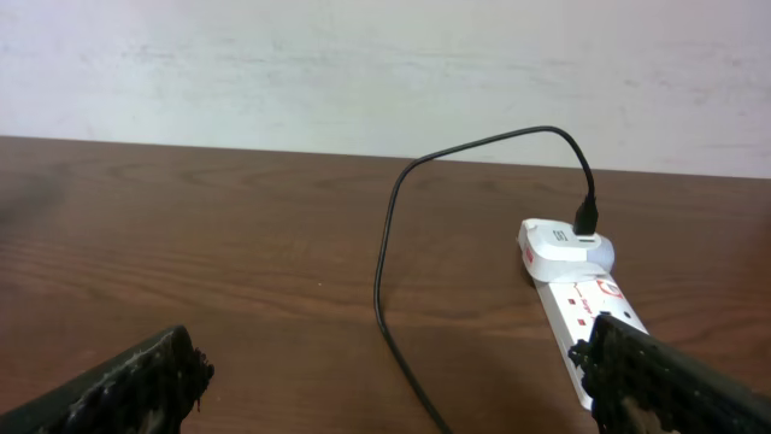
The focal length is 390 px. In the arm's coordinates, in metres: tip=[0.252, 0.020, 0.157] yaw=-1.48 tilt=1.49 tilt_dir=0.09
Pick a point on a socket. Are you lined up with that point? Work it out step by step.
Socket: at (578, 300)
Spot straight below the gripper: below the picture
Error right in the picture ~ 0.159 m
Error up in the picture ~ 0.175 m
Picture right, in the arm's axes = (cos(yaw), sin(yaw)) = (cos(-1.48), sin(-1.48)) = (0.091, -0.996)
Picture up, in the arm's axes = (-sin(yaw), cos(yaw)) = (0.996, 0.091)
Move = error right * picture right + error up * picture up = 0.159 * (0.091, -0.996) + 0.175 * (0.996, 0.091) = (0.189, -0.142) m
Target = tip + move = (0.252, 0.020) + (0.189, -0.142) = (0.441, -0.122) m
Distance to move = sqrt(0.189**2 + (-0.142)**2) = 0.236 m
Lined up (within 0.02 m)? 0.236 >= 0.02, so no
